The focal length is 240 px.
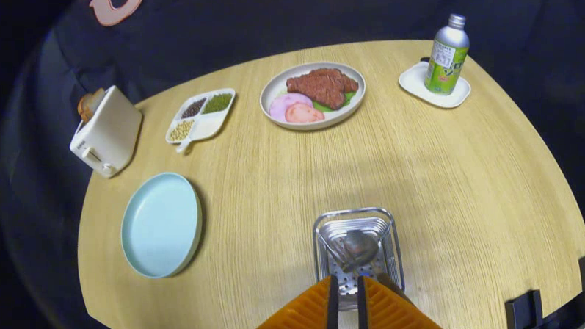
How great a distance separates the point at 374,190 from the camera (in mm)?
315

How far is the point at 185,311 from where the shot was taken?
0.948 feet

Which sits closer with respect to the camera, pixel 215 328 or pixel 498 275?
pixel 498 275

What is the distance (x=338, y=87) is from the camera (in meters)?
0.420

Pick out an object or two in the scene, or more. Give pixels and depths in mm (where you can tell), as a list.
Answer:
- round glazed plate (161,225): 377 mm
- rectangular wire holder (357,248)

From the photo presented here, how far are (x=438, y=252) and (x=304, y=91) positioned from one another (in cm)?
39.0

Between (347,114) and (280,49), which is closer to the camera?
(347,114)

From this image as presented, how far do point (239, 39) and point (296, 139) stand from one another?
1.652ft

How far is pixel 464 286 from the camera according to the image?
200 mm

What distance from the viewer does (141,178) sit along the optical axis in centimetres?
48.3

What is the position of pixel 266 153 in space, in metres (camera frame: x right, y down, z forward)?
(-0.046, -0.022, 0.408)

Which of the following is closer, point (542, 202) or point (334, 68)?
point (542, 202)

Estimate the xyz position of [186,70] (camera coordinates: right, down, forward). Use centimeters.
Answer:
(-40.4, -38.8, 75.1)

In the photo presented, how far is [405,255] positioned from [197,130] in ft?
1.535

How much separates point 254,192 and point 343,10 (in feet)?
1.997

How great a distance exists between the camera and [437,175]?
30.0cm

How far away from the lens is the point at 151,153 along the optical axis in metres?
0.522

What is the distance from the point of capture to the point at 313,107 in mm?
433
